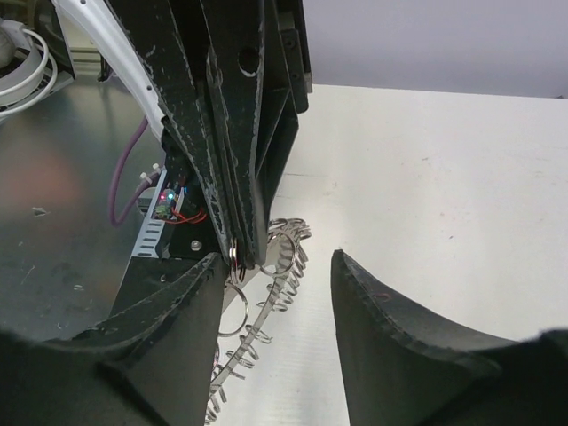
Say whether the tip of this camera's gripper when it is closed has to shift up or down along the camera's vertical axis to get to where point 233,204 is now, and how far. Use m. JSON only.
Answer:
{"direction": "up", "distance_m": 0.023}

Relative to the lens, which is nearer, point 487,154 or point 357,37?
point 487,154

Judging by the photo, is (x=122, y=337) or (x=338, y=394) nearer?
(x=122, y=337)

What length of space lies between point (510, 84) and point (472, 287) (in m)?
0.429

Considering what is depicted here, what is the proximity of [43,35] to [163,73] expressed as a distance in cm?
68.5

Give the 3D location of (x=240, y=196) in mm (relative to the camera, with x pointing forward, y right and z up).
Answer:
(166, -19, 7)

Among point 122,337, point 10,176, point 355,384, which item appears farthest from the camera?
point 10,176

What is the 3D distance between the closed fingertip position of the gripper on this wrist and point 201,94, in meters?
0.072

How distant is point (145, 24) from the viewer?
134 millimetres

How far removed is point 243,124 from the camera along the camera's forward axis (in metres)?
0.155

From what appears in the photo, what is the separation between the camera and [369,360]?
0.085 meters

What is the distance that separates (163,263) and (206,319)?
0.385m

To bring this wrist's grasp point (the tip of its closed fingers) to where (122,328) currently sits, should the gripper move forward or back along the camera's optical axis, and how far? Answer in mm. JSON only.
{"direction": "back", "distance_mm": 74}

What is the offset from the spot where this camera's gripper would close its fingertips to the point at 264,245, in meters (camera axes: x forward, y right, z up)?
(0.034, -0.006, 0.004)

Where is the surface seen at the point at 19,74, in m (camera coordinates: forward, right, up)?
(0.592, -0.415, 0.216)

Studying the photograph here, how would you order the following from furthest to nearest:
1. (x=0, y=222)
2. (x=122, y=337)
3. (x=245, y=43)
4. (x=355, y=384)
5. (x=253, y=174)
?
(x=0, y=222) > (x=253, y=174) > (x=245, y=43) > (x=355, y=384) > (x=122, y=337)

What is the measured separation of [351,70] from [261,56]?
60.0 cm

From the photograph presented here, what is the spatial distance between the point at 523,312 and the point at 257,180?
0.404 metres

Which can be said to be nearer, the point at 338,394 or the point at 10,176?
the point at 338,394

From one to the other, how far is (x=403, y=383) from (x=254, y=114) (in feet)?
0.384

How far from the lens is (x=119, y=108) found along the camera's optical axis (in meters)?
0.646

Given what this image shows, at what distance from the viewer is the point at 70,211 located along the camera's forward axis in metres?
0.525

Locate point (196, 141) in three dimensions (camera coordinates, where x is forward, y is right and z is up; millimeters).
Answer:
(159, -36, 30)

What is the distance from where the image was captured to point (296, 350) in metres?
0.413

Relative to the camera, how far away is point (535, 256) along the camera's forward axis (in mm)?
471

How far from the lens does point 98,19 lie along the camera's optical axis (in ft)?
1.207

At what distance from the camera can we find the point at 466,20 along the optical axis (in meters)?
0.604
